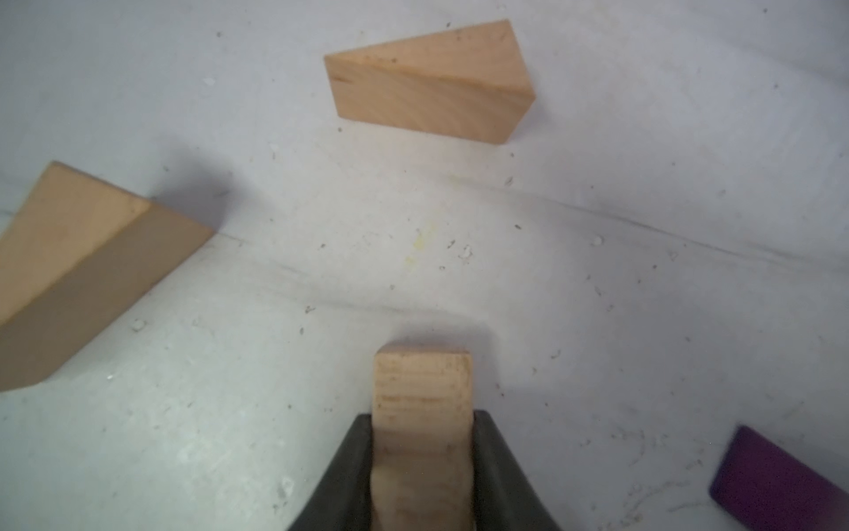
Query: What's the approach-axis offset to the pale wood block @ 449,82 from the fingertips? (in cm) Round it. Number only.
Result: 4
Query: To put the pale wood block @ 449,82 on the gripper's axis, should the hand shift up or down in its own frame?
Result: up
